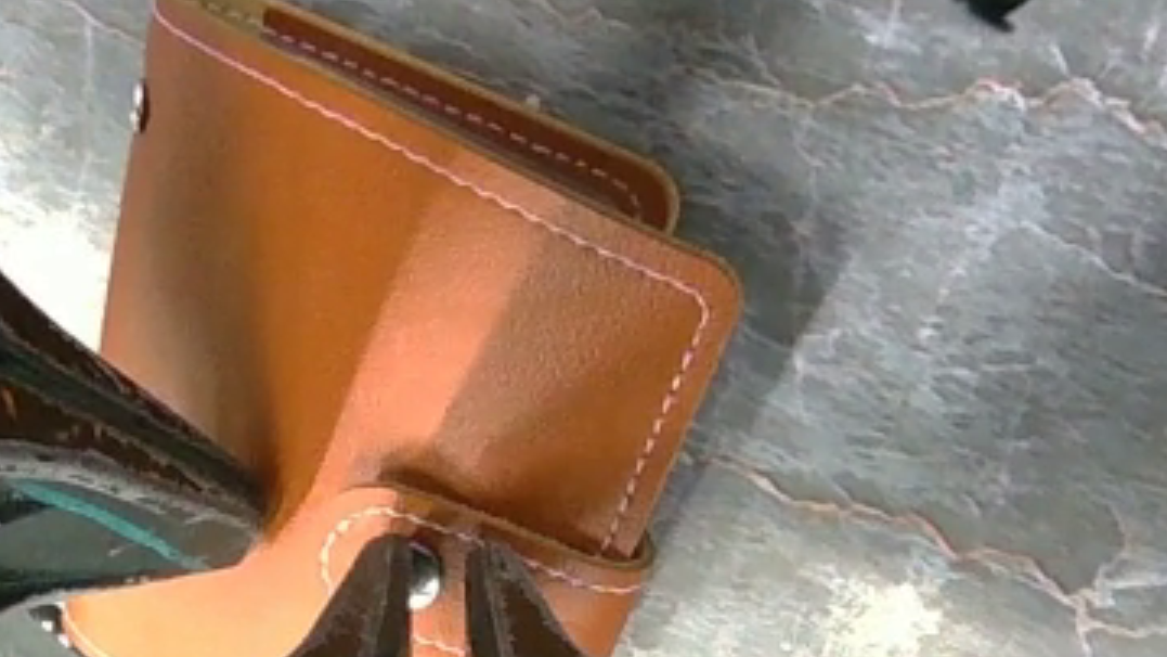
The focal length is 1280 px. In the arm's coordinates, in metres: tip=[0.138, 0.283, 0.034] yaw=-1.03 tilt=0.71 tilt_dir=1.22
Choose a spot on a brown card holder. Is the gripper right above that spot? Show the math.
Brown card holder: pixel (417, 297)
Going straight down, the gripper lands at: (525, 491)
Gap right in the image ≈ -0.005 m
Gap up in the image ≈ 0.030 m
Image right, in the arm's axes = (cos(yaw), sin(yaw)) = (cos(-1.03), sin(-1.03)) = (0.515, -0.857)
Image up, in the arm's axes = (-sin(yaw), cos(yaw)) = (0.857, 0.515)
Move = gap right · image right + gap up · image up = -0.005 · (0.515, -0.857) + 0.030 · (0.857, 0.515) = (0.023, 0.020) m
Goal = tip + move = (0.138, 0.283) + (0.023, 0.020) = (0.161, 0.303) m
Distance to move = √(0.023² + 0.020²) = 0.030 m
Lined up (within 0.02 m)? 0.030 ≥ 0.02, so no
